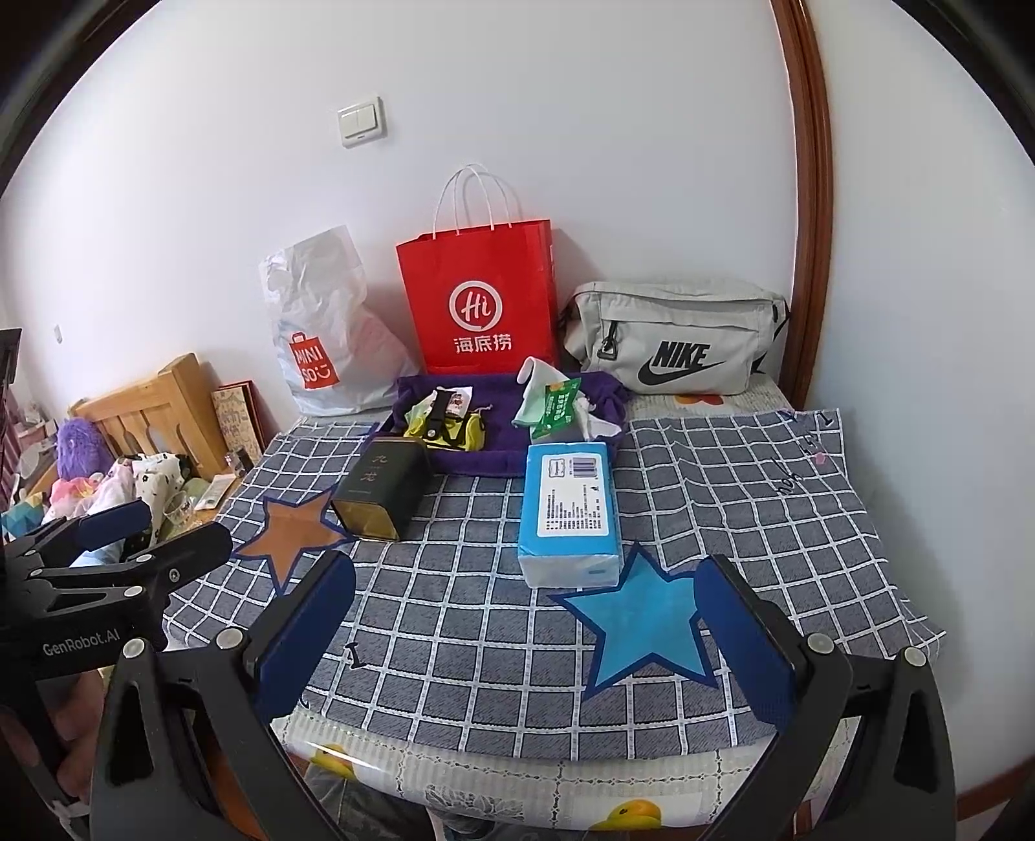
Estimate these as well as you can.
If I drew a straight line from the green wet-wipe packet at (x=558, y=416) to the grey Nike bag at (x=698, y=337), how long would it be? 26.8 centimetres
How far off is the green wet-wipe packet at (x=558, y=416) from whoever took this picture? 50.9 centimetres
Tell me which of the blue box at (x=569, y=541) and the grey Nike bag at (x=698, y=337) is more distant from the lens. The grey Nike bag
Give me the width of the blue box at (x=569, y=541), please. 8.9 centimetres
